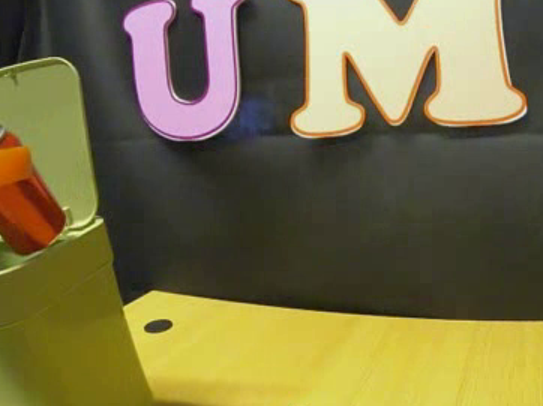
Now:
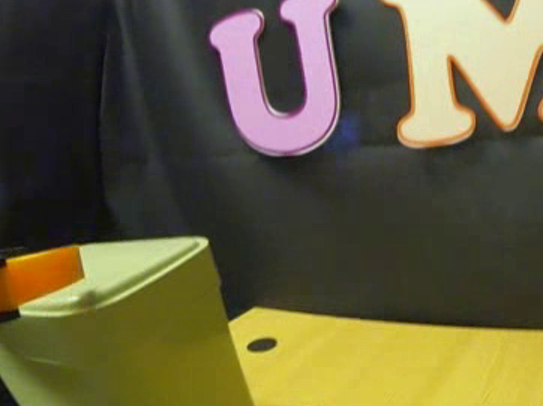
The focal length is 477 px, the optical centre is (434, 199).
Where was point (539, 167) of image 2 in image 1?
[422, 161]
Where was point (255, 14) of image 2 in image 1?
[168, 3]
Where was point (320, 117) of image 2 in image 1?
[220, 105]
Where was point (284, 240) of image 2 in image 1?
[180, 225]
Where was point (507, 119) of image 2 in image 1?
[394, 114]
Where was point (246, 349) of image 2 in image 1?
[142, 330]
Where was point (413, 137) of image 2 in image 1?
[305, 128]
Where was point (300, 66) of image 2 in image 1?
[205, 56]
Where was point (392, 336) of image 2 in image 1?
[279, 320]
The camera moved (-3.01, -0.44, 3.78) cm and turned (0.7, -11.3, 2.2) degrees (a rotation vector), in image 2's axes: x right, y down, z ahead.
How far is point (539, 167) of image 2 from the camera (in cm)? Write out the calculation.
In image 1: (422, 161)
Lens distortion: too large to triangulate
Depth by eye ≈ 64.8 cm
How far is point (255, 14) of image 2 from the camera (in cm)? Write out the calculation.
In image 1: (168, 3)
Lens distortion: too large to triangulate
Depth by eye ≈ 73.7 cm
